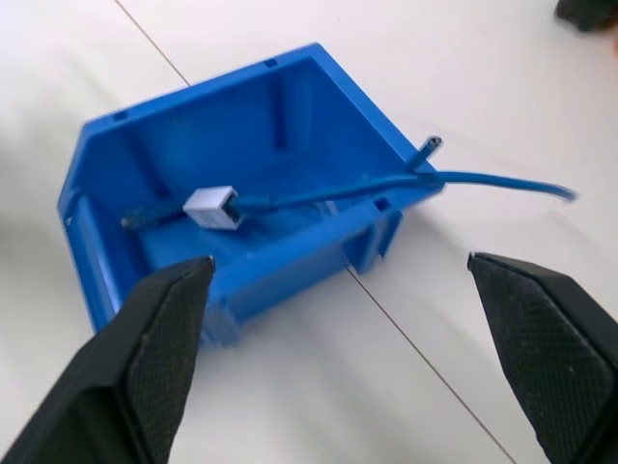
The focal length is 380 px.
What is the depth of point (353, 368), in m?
0.218
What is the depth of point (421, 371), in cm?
21.5
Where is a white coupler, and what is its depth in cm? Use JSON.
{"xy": [211, 208], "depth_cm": 23.3}
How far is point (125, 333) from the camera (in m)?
0.063
